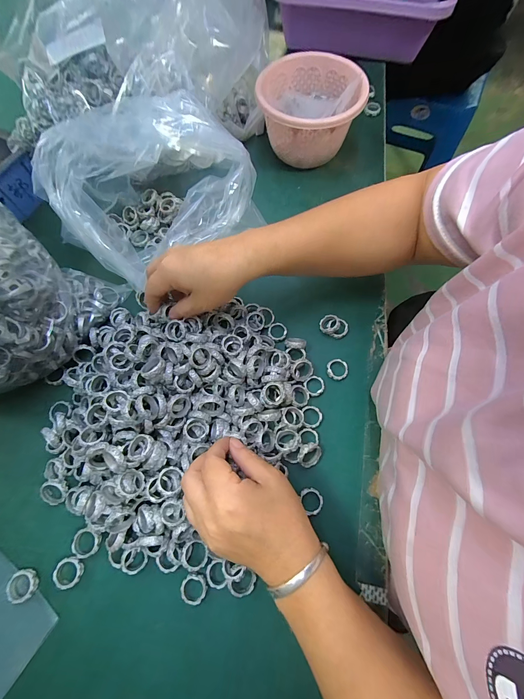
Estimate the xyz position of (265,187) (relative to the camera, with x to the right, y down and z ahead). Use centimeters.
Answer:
(0.5, -24.6, 43.5)

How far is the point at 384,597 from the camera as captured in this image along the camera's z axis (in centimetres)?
26.5

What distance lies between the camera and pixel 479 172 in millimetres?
206

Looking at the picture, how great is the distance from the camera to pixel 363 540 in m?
0.282

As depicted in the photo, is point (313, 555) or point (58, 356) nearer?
point (313, 555)

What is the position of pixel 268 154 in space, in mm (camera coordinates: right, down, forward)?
(10, -320, 471)

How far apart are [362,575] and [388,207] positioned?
345mm

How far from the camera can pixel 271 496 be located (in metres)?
0.218

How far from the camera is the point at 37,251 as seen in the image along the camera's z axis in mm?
292

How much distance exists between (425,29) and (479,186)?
19.57 inches

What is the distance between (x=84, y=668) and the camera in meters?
0.249

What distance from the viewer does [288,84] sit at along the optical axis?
43.1 cm

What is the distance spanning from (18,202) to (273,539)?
525 mm

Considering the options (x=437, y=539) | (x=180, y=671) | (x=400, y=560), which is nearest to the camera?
(x=437, y=539)

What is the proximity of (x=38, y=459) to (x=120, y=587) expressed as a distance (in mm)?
158

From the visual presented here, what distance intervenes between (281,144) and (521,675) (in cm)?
53.3

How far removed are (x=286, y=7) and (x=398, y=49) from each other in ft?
0.684

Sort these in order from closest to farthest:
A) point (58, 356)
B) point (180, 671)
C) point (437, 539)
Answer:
point (437, 539), point (180, 671), point (58, 356)

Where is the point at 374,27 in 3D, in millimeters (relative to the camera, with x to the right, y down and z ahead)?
(191, -546, 486)

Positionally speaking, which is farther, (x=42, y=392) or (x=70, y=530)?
(x=42, y=392)

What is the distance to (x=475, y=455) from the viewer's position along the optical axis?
0.155 m

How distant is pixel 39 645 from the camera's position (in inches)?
9.96

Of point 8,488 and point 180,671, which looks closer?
point 180,671
